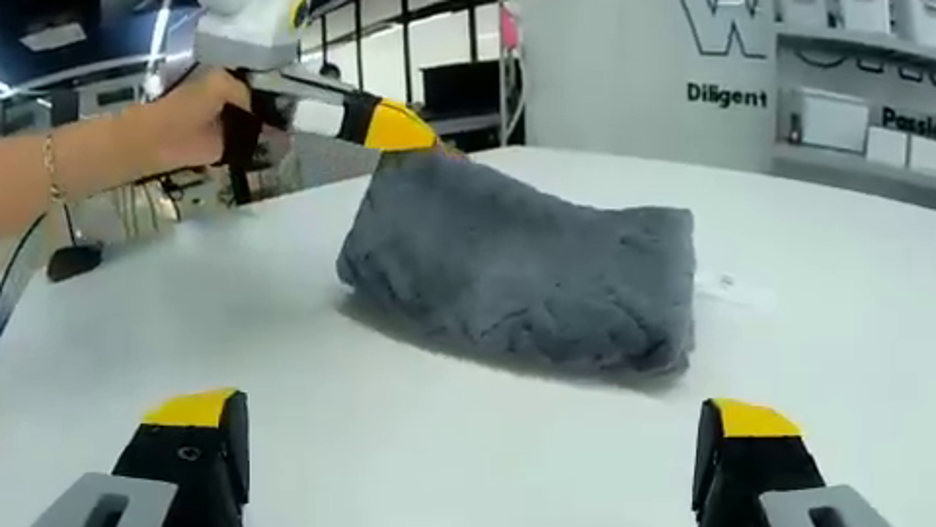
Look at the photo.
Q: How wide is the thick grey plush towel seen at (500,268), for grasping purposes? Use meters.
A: Around 0.109 meters.
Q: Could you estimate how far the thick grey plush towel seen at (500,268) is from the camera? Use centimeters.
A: Around 26.7 centimeters.
